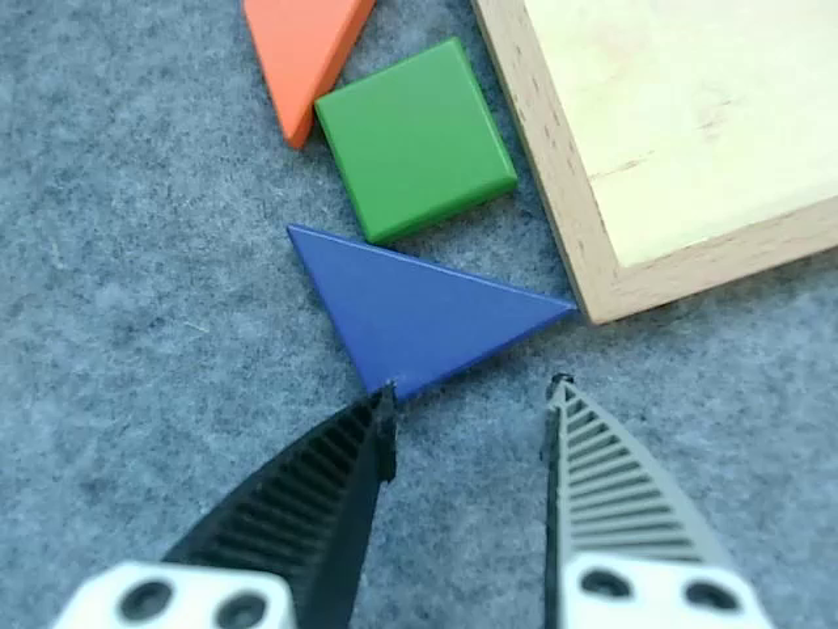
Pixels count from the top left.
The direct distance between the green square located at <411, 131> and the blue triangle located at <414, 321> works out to 4.1 centimeters.
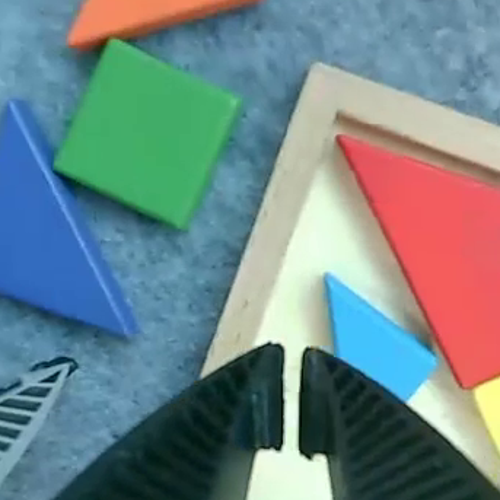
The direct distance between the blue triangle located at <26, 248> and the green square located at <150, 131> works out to 4.1 centimeters.
